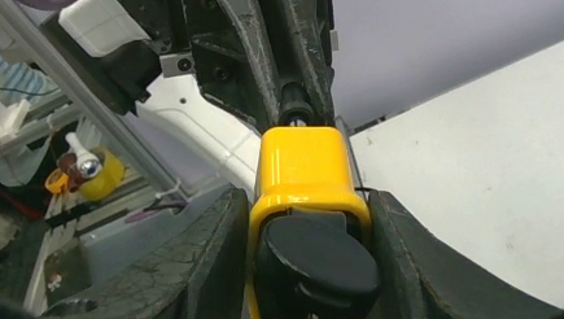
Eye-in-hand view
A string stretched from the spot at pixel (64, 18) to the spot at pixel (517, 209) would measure 515 mm.
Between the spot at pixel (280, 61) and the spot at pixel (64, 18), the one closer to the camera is the spot at pixel (280, 61).
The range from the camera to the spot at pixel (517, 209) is 629 mm.
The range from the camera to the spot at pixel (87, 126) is 1108 mm.
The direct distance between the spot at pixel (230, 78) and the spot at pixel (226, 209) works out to 111 mm.
